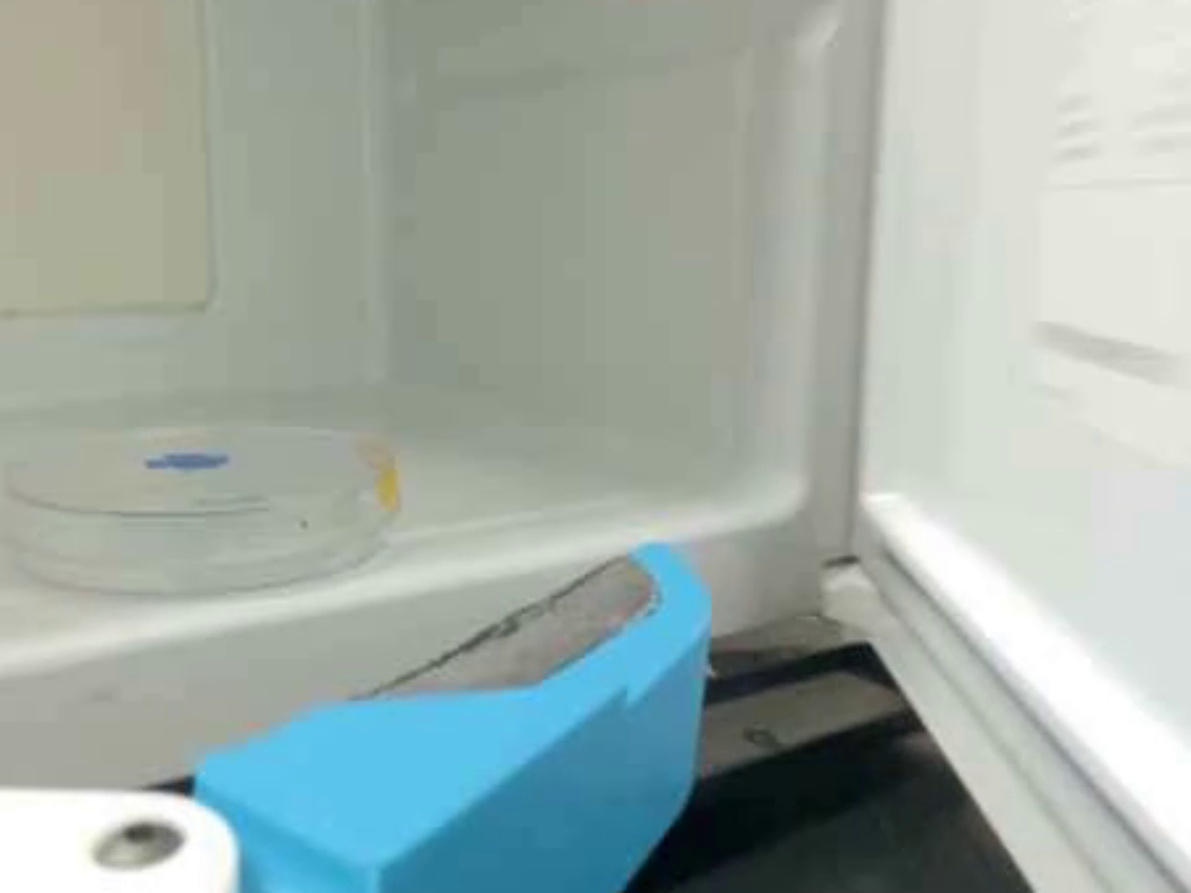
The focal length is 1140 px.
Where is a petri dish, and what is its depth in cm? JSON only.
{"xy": [201, 520], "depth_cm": 31.8}
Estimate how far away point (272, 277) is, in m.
0.52
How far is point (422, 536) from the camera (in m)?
0.30
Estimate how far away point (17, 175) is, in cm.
45.5
